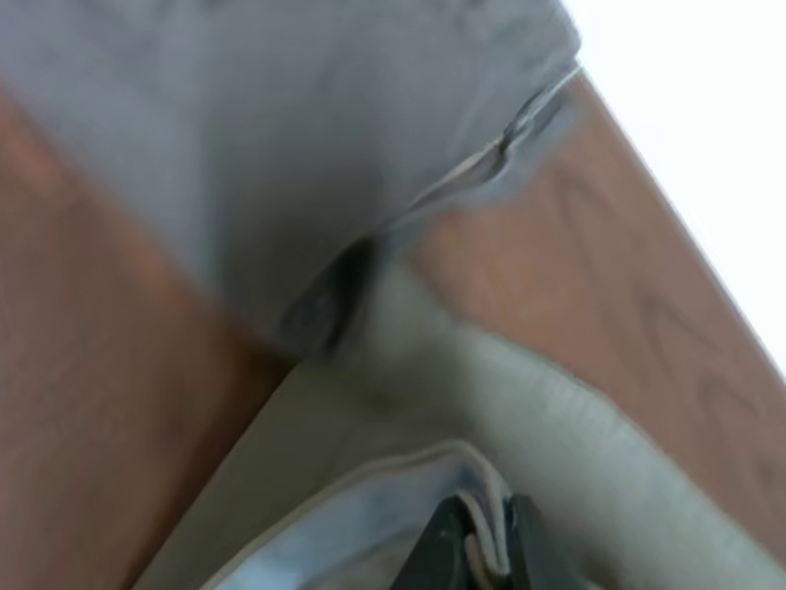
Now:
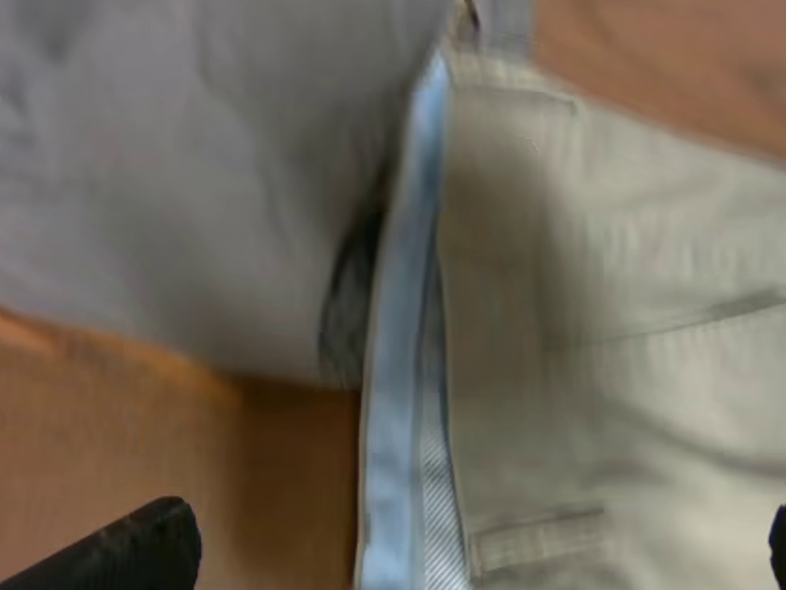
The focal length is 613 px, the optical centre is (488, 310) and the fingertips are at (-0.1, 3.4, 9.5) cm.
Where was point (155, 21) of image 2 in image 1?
[296, 28]
